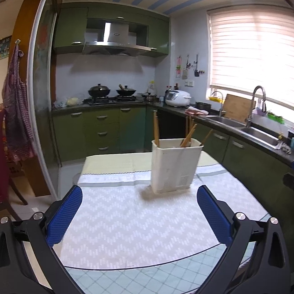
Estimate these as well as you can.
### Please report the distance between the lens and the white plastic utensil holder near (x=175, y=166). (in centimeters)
I'd say 38 cm.

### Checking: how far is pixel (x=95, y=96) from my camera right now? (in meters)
I'd estimate 1.73 m.

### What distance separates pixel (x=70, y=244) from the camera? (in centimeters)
It's roughly 22 cm from the lens.

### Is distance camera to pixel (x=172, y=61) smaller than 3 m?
Yes.

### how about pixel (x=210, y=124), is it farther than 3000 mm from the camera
No.

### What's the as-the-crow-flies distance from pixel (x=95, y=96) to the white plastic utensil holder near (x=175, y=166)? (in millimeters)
It's about 1721 mm.

